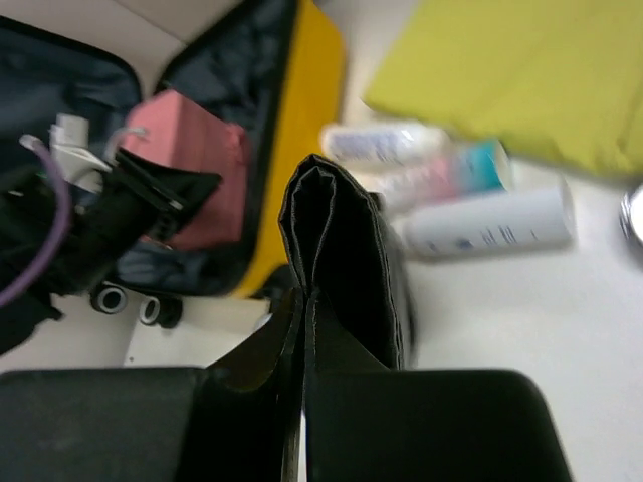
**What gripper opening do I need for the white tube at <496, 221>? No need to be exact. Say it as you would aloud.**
forty-five millimetres

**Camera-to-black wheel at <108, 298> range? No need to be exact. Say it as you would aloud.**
seven hundred fifty millimetres

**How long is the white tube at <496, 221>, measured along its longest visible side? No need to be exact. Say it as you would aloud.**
one hundred thirty-four millimetres

